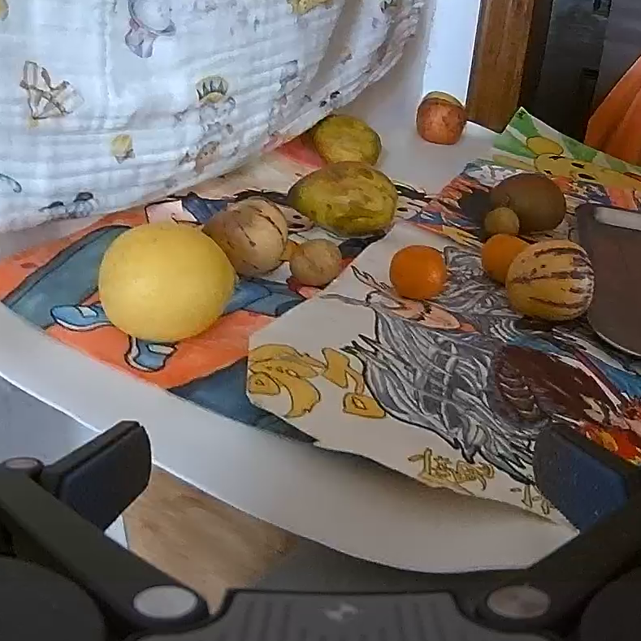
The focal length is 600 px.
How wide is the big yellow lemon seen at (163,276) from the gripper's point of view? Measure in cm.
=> ~6 centimeters
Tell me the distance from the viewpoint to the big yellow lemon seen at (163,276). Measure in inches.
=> ~10 inches
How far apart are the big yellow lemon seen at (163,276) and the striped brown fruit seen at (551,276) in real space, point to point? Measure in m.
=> ~0.20 meters
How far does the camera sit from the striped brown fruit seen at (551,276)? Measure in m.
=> ~0.32 meters
